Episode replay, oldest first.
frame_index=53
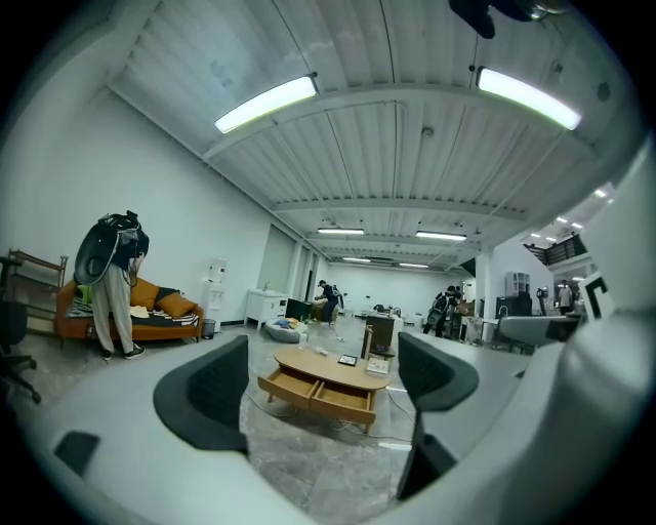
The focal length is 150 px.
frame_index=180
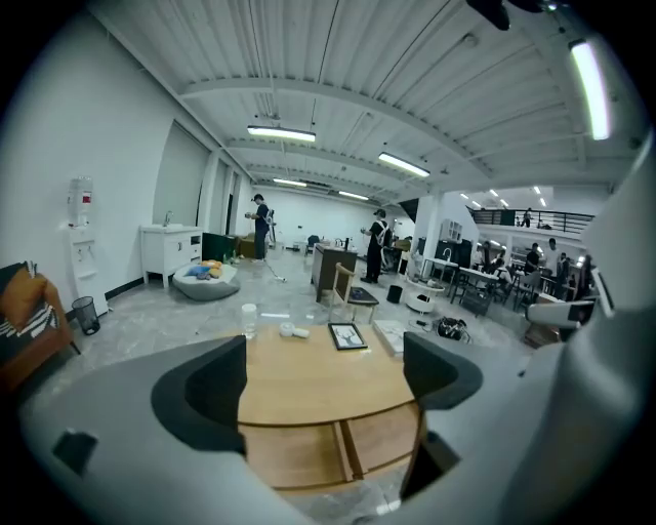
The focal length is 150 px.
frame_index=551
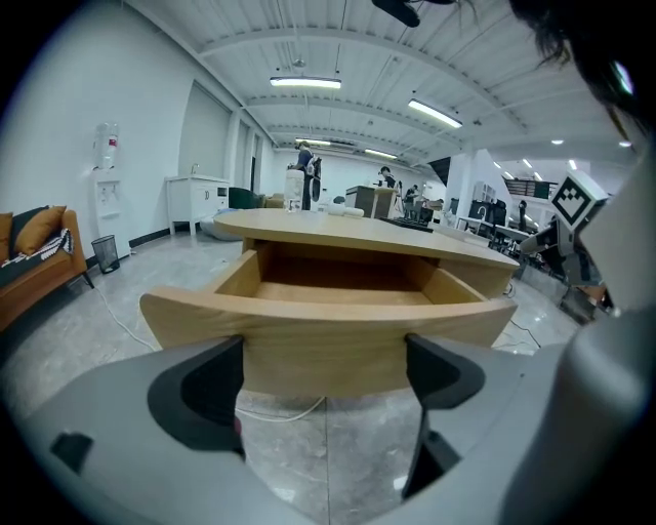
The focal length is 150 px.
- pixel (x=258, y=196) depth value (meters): 3.47
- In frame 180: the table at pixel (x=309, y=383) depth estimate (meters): 0.45
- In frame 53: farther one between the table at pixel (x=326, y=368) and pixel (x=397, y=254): pixel (x=397, y=254)
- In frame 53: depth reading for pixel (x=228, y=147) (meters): 1.83
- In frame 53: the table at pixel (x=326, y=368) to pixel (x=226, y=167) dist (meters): 3.22
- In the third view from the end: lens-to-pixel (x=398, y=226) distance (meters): 3.67
